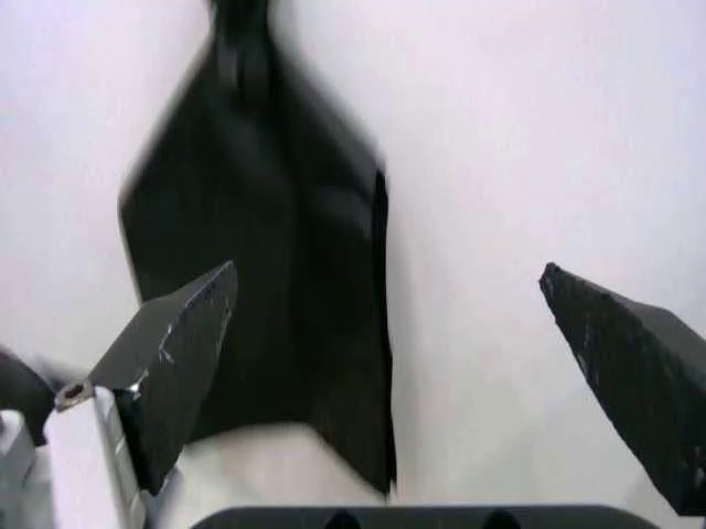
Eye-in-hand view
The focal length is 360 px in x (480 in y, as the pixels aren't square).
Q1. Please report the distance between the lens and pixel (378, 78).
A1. approx. 34 centimetres

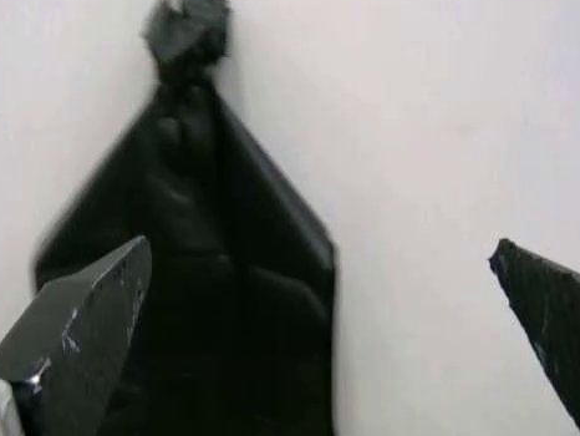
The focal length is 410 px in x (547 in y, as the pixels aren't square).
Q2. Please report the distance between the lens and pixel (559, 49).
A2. approx. 35 centimetres

